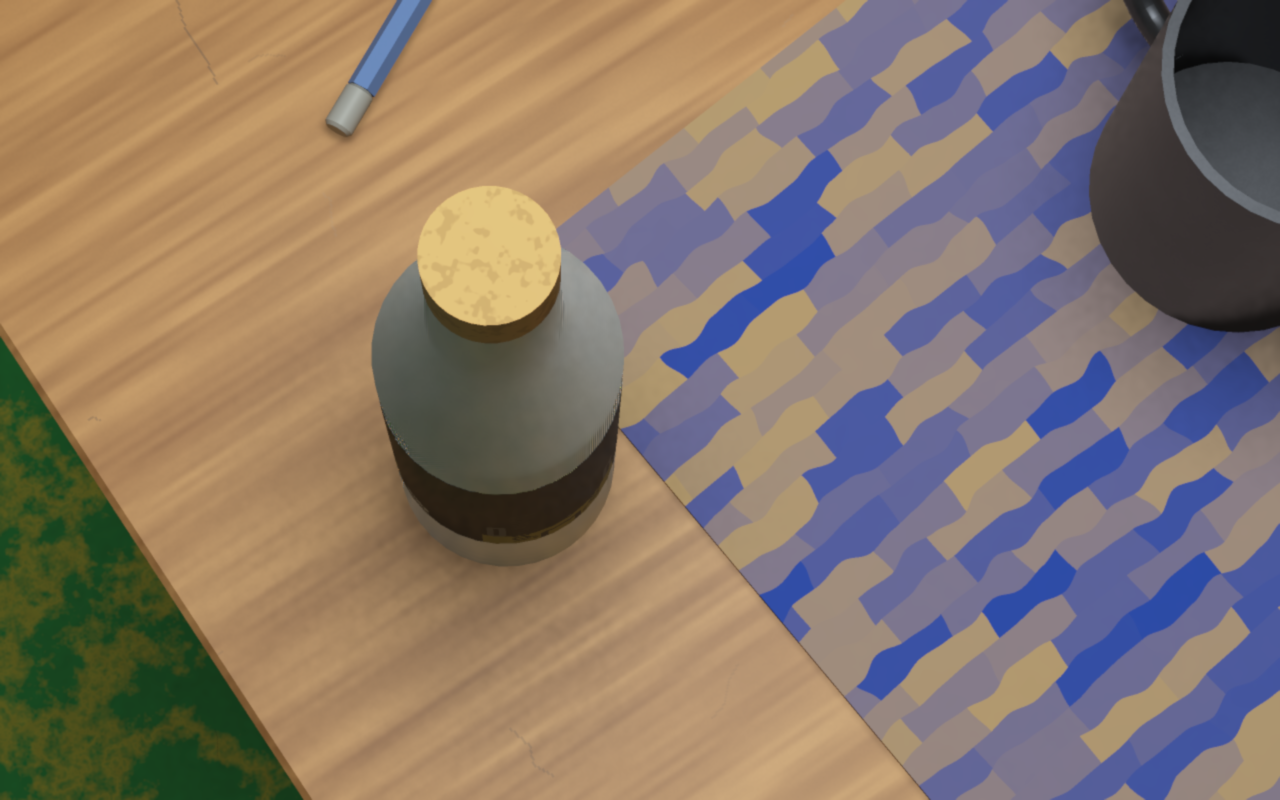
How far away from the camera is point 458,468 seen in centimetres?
74.3

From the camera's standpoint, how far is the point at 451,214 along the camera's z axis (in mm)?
661

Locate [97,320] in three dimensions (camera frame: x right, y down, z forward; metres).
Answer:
(-0.153, -0.022, 0.890)

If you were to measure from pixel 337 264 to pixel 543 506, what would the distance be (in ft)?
0.441

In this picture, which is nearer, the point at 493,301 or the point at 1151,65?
the point at 493,301

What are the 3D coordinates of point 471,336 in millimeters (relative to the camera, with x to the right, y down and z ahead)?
(-36, -13, 668)

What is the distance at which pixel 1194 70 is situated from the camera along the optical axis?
907mm

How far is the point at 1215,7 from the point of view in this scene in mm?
850

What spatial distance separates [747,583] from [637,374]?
0.066 meters

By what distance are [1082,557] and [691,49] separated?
0.183 metres

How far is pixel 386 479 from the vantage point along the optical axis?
2.898 ft

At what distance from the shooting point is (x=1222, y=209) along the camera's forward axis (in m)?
0.798

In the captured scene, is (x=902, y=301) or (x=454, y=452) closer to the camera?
(x=454, y=452)

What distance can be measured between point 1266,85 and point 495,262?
33.0cm

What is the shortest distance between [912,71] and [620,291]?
0.106m

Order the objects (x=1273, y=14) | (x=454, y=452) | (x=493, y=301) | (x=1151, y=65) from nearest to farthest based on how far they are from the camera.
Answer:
(x=493, y=301)
(x=454, y=452)
(x=1151, y=65)
(x=1273, y=14)

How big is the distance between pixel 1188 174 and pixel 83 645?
1.136 metres

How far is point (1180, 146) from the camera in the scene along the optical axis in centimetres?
79.2

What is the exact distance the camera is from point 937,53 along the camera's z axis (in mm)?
910

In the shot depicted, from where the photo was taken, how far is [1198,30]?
0.867 metres

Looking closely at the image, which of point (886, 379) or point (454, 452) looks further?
point (886, 379)

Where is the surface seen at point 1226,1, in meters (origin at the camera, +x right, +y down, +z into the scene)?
(0.157, -0.107, 0.849)

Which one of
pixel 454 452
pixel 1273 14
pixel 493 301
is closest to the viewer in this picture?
pixel 493 301
